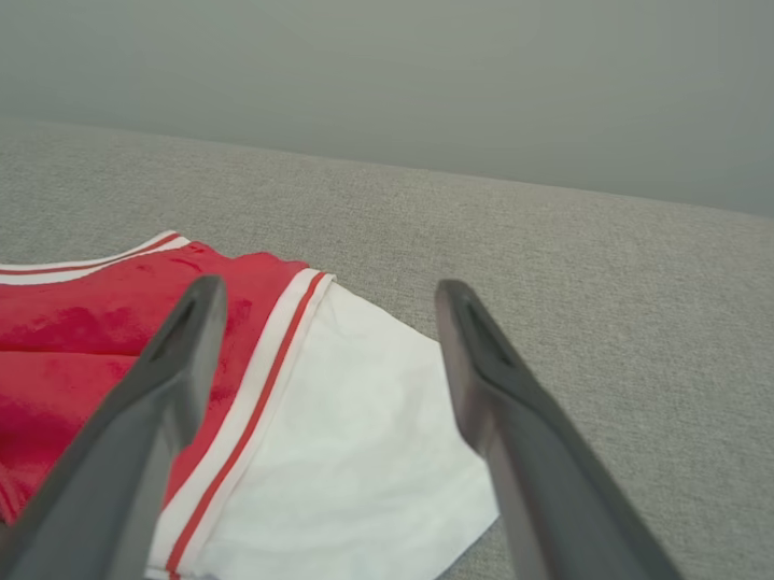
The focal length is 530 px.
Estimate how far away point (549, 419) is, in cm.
7.4
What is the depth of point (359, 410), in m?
0.212
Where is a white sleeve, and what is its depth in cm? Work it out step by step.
Pixel: (362, 506)
Opposite edges: (263, 441), (473, 541)
Size in pixels = √((473 − 263)² + (541 − 441)²) = 233 px
Real size ≈ 8.0 cm
Distance = focal length × real size / size in pixels = 530 × 8.0 / 233 = 18.2 cm
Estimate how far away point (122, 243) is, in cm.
29.9
